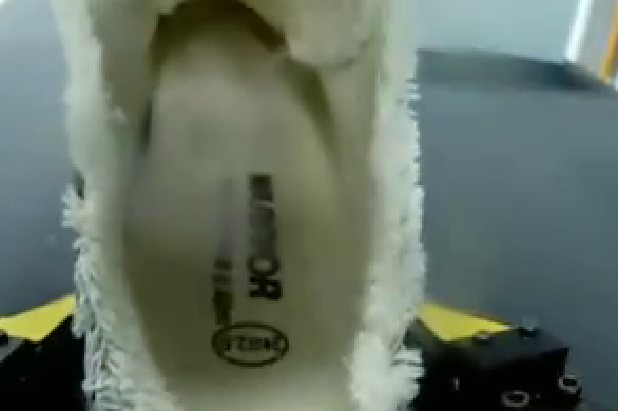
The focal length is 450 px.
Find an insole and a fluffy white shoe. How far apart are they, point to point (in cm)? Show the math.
Insole: at (247, 239), depth ≈ 12.2 cm
Fluffy white shoe: at (218, 327), depth ≈ 10.6 cm
Difference in the image plane ≈ 2.1 cm
Depth difference = 12.2 - 10.6 = 1.6 cm
Distance = sqrt(difference in the image plane^2 + depth difference^2) = sqrt(2.1^2 + 1.6^2) = 2.6 cm
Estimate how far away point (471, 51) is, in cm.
40.3
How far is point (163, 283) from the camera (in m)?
0.113
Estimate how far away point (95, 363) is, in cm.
7.9
